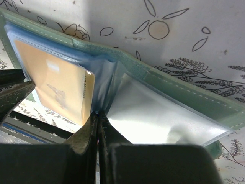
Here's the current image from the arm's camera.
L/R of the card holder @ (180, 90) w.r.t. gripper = right
